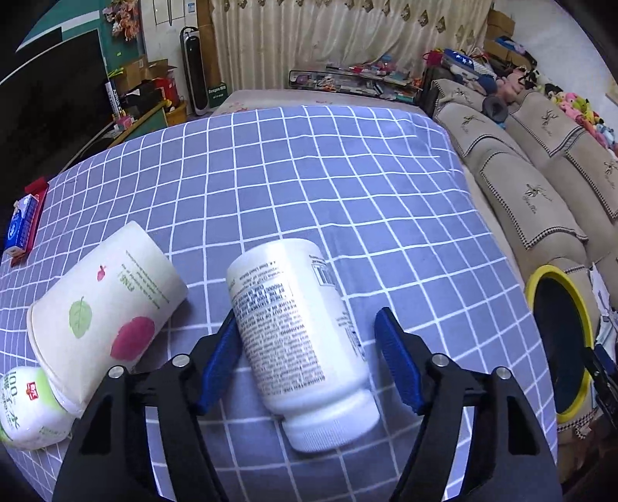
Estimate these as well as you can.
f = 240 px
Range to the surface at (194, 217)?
161 mm

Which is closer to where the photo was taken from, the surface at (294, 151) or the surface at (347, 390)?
The surface at (347, 390)

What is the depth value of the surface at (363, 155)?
206 mm

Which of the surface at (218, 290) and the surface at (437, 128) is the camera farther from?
The surface at (437, 128)

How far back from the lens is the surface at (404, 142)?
222 mm

